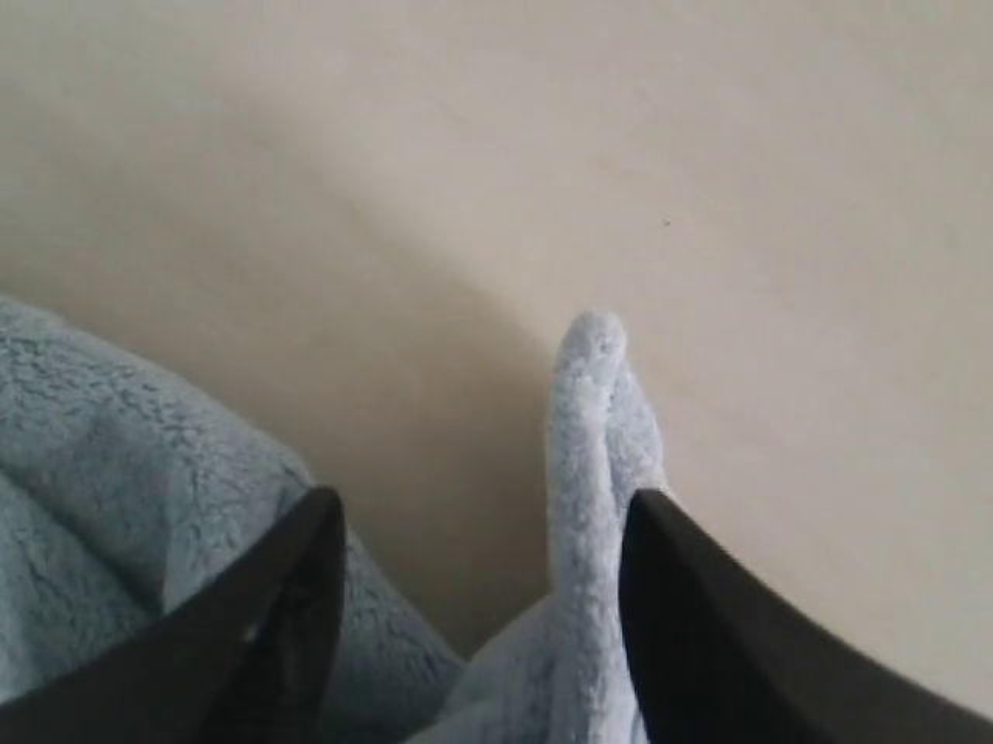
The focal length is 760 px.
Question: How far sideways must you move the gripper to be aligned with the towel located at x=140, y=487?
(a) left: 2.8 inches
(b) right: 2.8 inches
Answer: (a) left: 2.8 inches

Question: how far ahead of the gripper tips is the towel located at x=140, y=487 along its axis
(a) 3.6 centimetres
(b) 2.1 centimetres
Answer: (a) 3.6 centimetres

